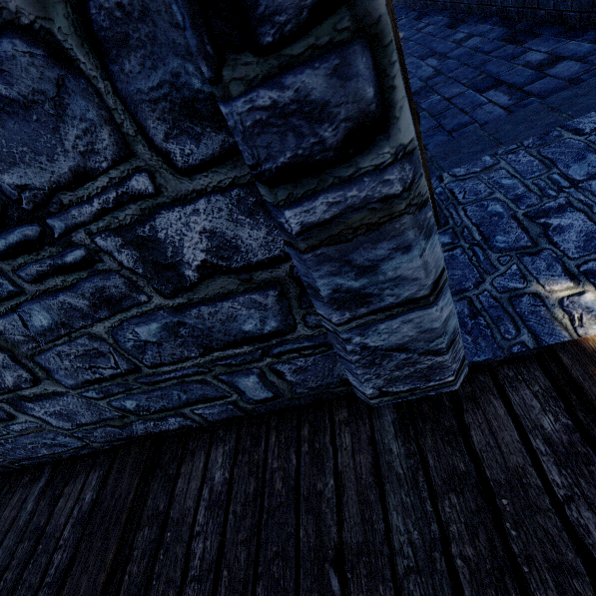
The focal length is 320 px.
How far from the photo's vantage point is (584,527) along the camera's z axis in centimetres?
122

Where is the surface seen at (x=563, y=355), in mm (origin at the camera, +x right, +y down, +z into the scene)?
(1303, 282, 1585)

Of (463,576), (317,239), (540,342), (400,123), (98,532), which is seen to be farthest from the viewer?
(98,532)

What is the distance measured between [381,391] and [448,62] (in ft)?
19.0

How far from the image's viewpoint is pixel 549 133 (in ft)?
8.93

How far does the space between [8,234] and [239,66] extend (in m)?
1.17

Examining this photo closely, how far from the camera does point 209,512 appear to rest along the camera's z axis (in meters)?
1.91

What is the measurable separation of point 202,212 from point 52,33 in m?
0.57

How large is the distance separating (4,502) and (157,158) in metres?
3.56

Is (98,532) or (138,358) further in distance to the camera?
(98,532)

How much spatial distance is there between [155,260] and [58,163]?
438mm

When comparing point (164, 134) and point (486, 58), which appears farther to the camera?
point (486, 58)

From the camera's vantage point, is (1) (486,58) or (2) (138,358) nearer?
(2) (138,358)

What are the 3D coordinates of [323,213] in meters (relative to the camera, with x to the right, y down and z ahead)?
(0.07, -0.23, 0.86)

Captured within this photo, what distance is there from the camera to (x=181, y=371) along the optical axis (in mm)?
1860

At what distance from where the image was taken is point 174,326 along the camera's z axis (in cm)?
158

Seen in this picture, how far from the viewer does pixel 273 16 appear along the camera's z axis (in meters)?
0.58

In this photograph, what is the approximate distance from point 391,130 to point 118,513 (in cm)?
271

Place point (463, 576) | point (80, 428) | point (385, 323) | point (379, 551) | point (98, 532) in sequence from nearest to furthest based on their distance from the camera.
point (385, 323) → point (463, 576) → point (379, 551) → point (98, 532) → point (80, 428)

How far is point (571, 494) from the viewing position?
1289mm

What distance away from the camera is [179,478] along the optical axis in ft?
7.08

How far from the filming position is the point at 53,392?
205cm

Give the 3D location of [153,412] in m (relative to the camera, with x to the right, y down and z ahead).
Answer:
(-1.00, 0.79, 2.22)
